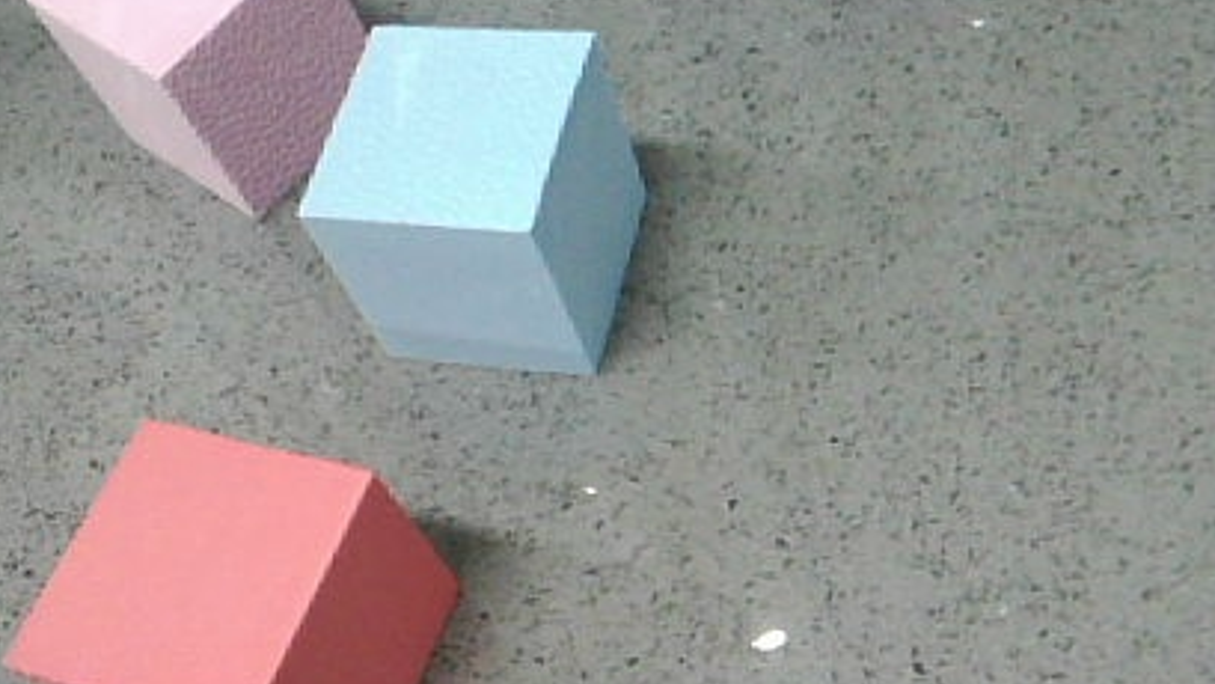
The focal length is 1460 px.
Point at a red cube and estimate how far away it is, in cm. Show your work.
Position in the image: (242, 611)
Endpoints: (79, 533), (420, 680)
Size in the image = √((420 - 79)² + (680 - 533)²) = 371 px
Actual size ≈ 8.2 cm
Depth = focal length · actual size / size in the image = 1460 · 8.2 / 371 = 32.3 cm
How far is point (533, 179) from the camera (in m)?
0.33
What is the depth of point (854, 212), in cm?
38.9
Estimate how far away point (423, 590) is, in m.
0.34
